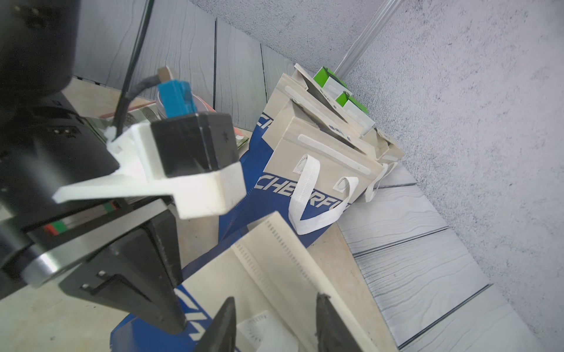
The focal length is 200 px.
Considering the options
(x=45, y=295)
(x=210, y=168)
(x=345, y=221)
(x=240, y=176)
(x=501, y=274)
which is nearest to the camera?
(x=210, y=168)

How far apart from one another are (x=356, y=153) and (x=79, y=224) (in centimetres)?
30.7

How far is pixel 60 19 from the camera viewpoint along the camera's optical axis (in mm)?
86

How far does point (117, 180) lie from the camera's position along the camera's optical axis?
0.353 feet

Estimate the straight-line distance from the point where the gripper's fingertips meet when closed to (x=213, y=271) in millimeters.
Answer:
47

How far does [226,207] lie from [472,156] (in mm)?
570

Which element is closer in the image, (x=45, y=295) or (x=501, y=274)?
(x=45, y=295)

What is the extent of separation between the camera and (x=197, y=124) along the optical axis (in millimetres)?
85

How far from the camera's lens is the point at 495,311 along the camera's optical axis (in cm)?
38.5

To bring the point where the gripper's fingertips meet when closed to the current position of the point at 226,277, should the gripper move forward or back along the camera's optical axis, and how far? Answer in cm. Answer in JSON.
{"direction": "forward", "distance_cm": 2.2}

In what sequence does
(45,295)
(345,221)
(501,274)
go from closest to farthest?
(45,295)
(501,274)
(345,221)

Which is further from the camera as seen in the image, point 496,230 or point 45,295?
point 496,230

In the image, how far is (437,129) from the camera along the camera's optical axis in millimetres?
484

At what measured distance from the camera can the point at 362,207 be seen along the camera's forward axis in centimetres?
59.1

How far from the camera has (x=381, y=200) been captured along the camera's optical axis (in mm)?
556

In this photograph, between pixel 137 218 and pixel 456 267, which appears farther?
pixel 456 267

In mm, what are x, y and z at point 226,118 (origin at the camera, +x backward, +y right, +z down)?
(-102, -27, -33)

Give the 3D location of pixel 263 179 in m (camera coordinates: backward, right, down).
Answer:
(-0.289, -0.021, -0.010)

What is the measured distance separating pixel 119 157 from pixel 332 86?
1.837ft

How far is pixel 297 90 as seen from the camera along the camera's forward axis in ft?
1.21

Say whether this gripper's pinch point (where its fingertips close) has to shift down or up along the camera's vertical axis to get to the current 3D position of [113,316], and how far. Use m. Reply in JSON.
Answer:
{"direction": "down", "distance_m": 0.103}

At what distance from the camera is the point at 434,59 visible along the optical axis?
0.49 metres

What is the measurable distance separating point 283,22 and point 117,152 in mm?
586

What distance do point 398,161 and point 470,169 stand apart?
0.14 m

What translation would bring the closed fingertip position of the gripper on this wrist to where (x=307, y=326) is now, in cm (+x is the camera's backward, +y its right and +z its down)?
(-1.0, 1.5, 1.9)

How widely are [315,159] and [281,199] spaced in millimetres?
85

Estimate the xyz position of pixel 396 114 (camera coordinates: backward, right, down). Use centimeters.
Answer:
(-55.9, 33.5, -19.1)
